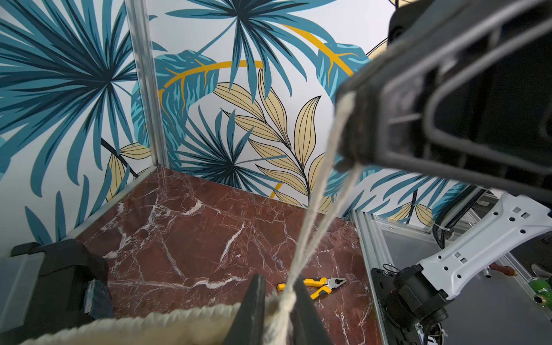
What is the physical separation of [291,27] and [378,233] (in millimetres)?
630

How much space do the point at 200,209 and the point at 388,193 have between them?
24.22 inches

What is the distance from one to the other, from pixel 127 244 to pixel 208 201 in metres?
0.216

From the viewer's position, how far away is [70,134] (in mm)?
417

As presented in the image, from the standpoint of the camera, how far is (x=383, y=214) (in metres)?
0.713

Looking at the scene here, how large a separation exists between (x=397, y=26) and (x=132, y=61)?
0.660 metres

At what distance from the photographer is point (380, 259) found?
56.9 centimetres

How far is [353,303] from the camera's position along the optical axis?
0.458 metres

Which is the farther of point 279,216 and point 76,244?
point 279,216

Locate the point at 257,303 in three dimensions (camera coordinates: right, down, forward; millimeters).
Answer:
(-7, 46, 72)

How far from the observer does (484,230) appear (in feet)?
1.057

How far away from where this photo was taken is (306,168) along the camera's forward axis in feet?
2.150

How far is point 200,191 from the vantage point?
0.630 meters

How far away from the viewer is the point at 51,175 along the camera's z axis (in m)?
0.399

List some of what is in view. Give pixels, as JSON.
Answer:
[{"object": "cream cloth soil bag", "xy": [179, 324]}]

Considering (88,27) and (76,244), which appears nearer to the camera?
(76,244)

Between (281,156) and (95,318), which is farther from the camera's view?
(281,156)

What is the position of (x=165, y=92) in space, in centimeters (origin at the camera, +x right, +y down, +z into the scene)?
(-34.1, -22.8, 59.5)
